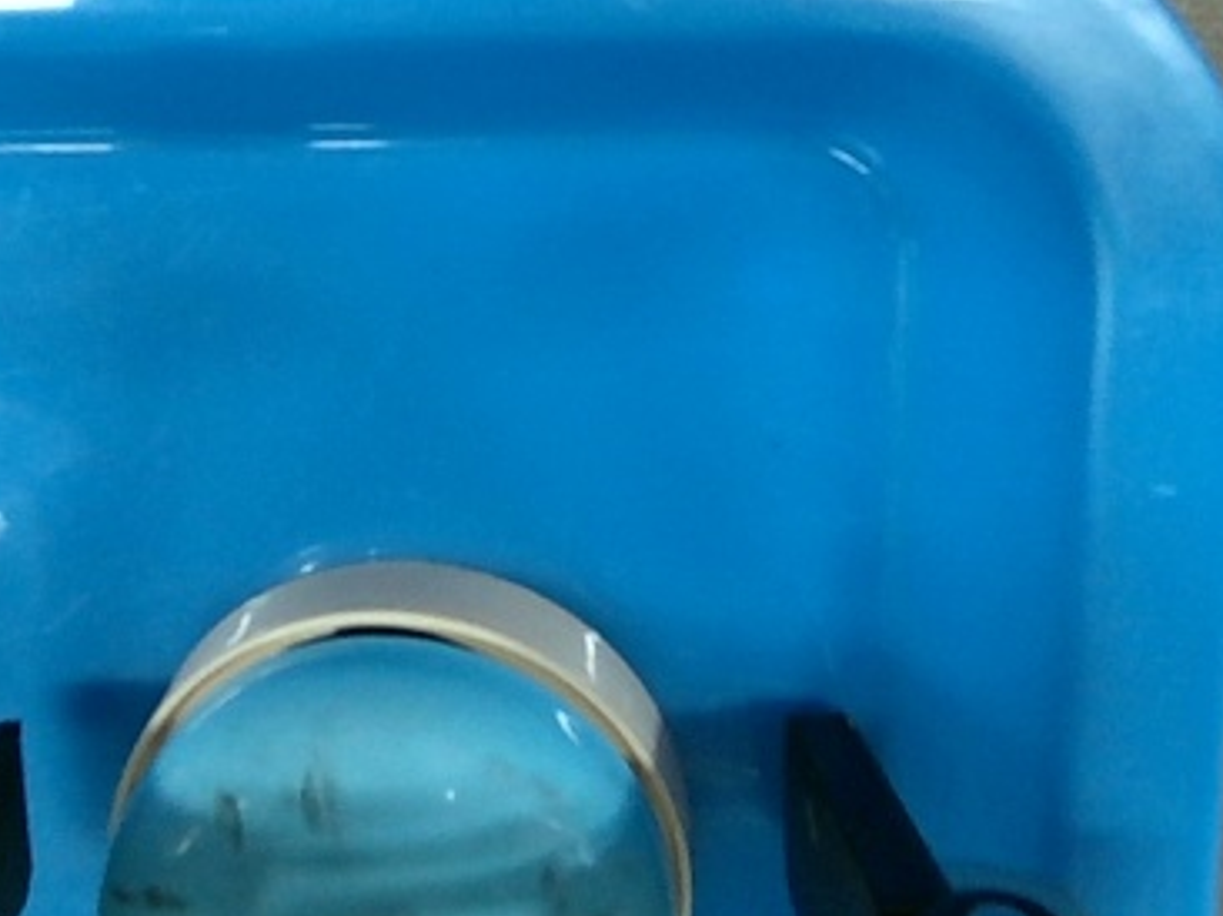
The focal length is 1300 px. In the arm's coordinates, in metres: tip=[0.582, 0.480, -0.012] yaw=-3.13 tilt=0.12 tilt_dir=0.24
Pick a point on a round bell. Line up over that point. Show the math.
Round bell: at (395, 814)
Where the gripper would land: (403, 739)
Gap right in the picture: about 0.008 m
Gap up in the picture: about 0.018 m (as if seen from straight overhead; perspective puts the point's pixel below the landing spot)
Picture right, in the arm's axes = (cos(yaw), sin(yaw)) = (cos(-3.13), sin(-3.13)) = (-1.000, -0.012)
Picture up, in the arm's axes = (-sin(yaw), cos(yaw)) = (0.012, -1.000)
Move = gap right * picture right + gap up * picture up = 0.008 * (-1.000, -0.012) + 0.018 * (0.012, -1.000) = (-0.008, -0.018) m
Goal = tip + move = (0.582, 0.480) + (-0.008, -0.018) = (0.574, 0.462) m
Length of the move = sqrt((-0.008)^2 + (-0.018)^2) = 0.01970 m
Lined up before the move (within 0.02 m)? 0.01970 < 0.02, so yes
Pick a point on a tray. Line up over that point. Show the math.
Tray: at (416, 295)
Where the gripper would land: (403, 739)
Gap right in the picture: about 0.006 m
Gap up in the picture: about 0.060 m
Picture right, in the arm's axes = (cos(yaw), sin(yaw)) = (cos(-3.13), sin(-3.13)) = (-1.000, -0.012)
Picture up, in the arm's axes = (-sin(yaw), cos(yaw)) = (0.012, -1.000)
Move = gap right * picture right + gap up * picture up = 0.006 * (-1.000, -0.012) + 0.060 * (0.012, -1.000) = (-0.005, -0.060) m
Goal = tip + move = (0.582, 0.480) + (-0.005, -0.060) = (0.577, 0.420) m
Length of the move = sqrt((-0.005)^2 + (-0.060)^2) = 0.060 m
Lined up before the move (within 0.02 m)? 0.060 >= 0.02, so no
